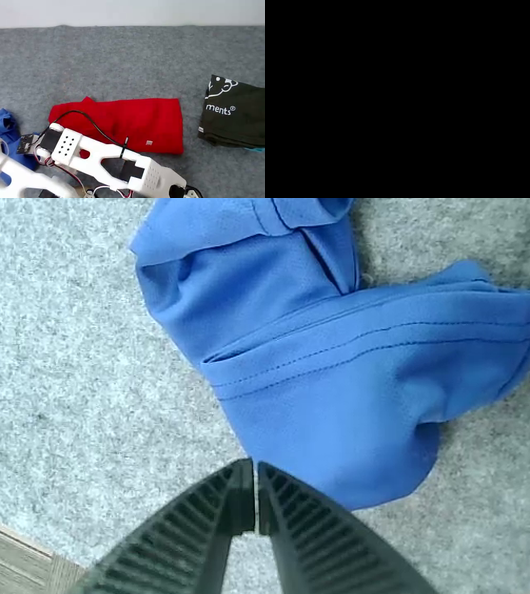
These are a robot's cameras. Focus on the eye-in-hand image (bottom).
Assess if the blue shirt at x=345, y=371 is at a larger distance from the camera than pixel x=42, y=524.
Nope
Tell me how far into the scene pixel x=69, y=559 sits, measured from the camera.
11.4 inches
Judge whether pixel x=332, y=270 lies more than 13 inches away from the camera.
Nope
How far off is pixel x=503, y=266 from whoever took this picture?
8.0 inches
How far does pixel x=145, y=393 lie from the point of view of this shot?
10.3 inches
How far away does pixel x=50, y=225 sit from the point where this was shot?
10.5 inches
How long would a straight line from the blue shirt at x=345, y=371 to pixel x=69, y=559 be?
8.3 inches
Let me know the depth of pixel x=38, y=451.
11.3 inches
